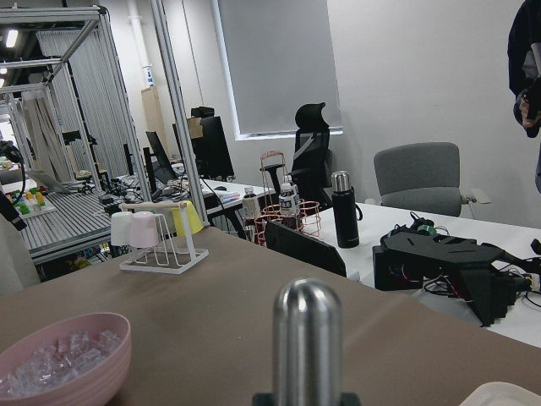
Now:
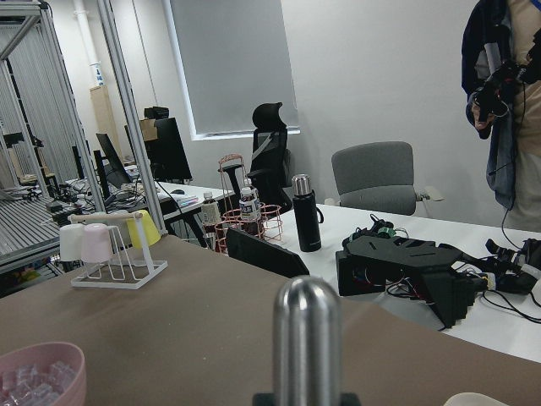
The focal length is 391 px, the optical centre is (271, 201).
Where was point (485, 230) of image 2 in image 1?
[532, 232]
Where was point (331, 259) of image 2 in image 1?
[369, 255]
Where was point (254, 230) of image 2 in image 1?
[293, 225]
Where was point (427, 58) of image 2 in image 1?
[477, 57]
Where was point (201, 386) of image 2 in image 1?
[236, 362]
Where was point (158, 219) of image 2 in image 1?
[201, 211]
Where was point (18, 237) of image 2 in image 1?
[73, 225]
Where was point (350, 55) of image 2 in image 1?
[396, 54]
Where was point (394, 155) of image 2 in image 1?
[439, 156]
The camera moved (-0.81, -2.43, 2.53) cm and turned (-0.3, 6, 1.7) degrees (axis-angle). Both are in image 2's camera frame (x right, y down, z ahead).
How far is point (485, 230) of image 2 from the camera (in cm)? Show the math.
In image 1: (532, 232)
Lens distortion: small
Corrected for the turn = (532, 232) rotated by (0.3, -6, -1.7) degrees = (477, 221)
Disparity in y = 221 - 230 = -9 px, too small to triangulate
Depth by eye ≈ 115.8 cm
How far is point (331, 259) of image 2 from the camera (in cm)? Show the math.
In image 1: (369, 255)
Lens distortion: small
Corrected for the turn = (369, 255) rotated by (0.3, -6, -1.7) degrees = (328, 250)
Disparity in y = 250 - 259 = -9 px, too small to triangulate
Depth by eye ≈ 116.7 cm
